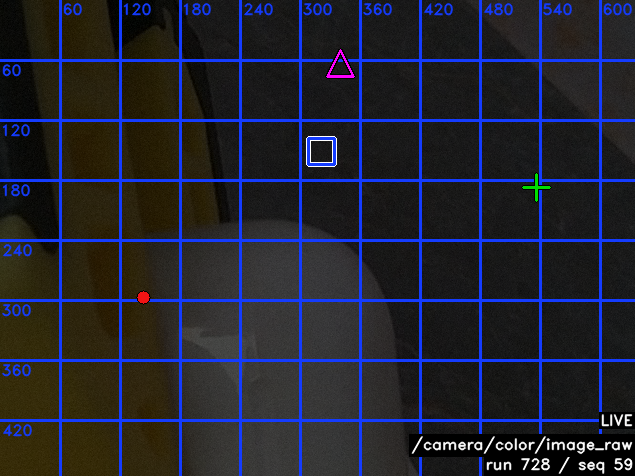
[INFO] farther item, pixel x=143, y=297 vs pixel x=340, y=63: pixel x=340, y=63
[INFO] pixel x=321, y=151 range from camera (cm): 53.2
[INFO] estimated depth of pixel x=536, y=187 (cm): 55.3
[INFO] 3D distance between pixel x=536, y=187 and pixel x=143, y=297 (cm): 51.2
